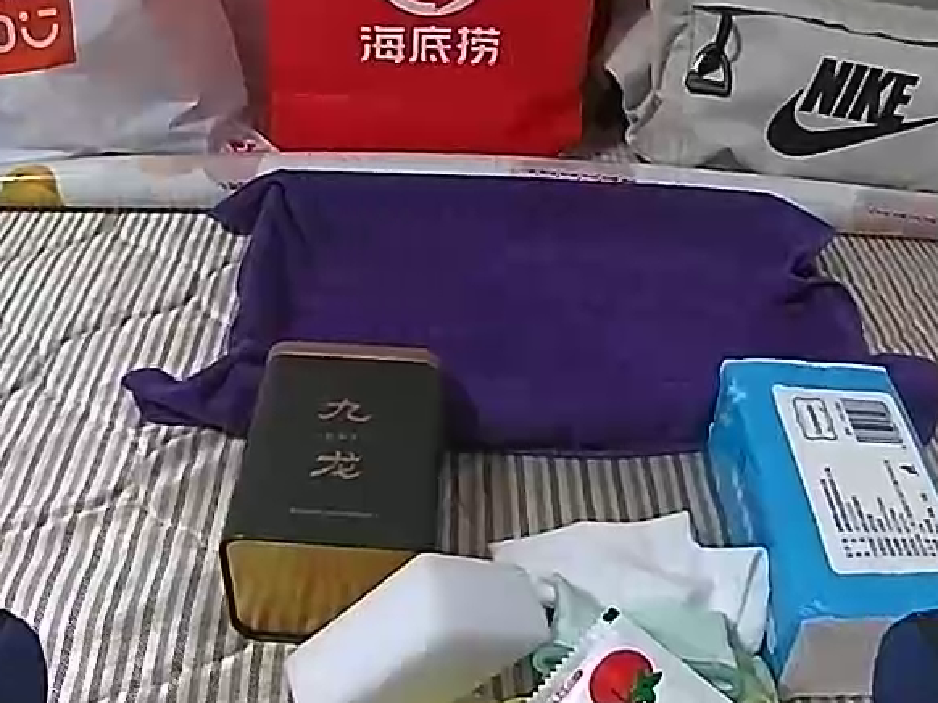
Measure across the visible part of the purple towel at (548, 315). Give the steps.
Actual span: about 34.3 cm
Opposite edges: (238, 301), (863, 331)
Apparent span = sqrt((863 - 238)^2 + (331 - 301)^2) = 626 px
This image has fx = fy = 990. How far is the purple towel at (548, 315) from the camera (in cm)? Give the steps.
Distance = focal length * actual span / apparent span = 990 * 34.3 / 626 = 54.2 cm
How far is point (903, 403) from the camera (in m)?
0.474
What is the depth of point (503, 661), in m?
0.317
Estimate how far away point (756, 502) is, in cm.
39.9
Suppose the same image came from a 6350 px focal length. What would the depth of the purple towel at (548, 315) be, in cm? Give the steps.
Distance = focal length * actual span / apparent span = 6350 * 34.3 / 626 = 347.9 cm
